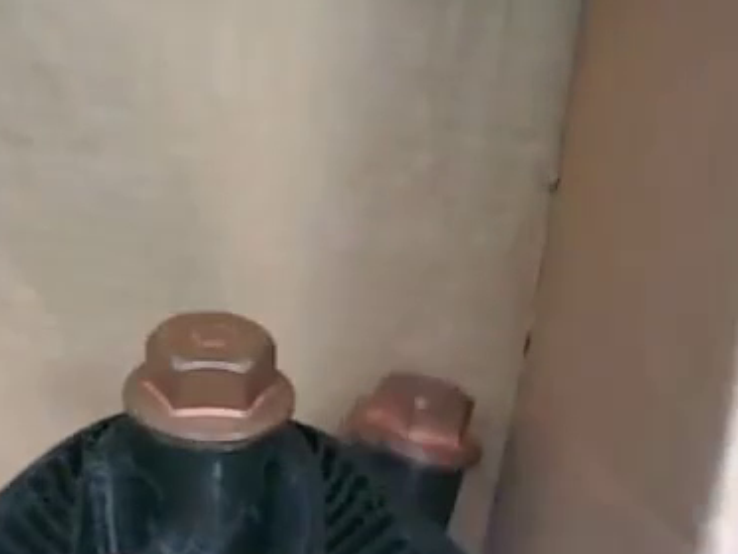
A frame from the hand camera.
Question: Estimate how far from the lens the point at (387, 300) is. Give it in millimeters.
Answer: Somewhere near 153 millimetres.

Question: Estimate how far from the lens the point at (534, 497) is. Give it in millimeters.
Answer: Somewhere near 136 millimetres.

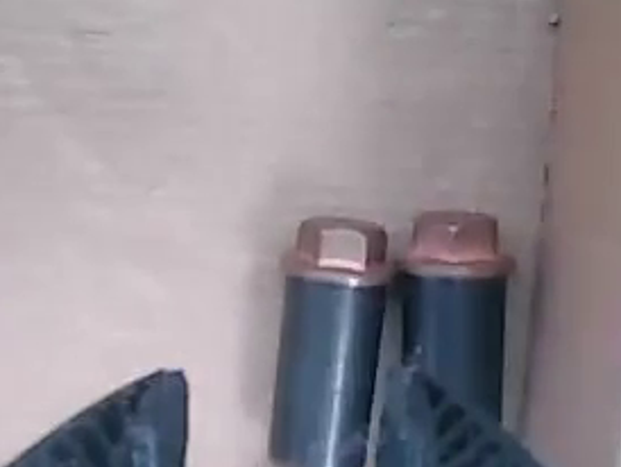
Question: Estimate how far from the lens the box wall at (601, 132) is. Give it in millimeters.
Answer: Somewhere near 148 millimetres.

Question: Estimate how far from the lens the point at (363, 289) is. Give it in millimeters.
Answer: Somewhere near 181 millimetres.

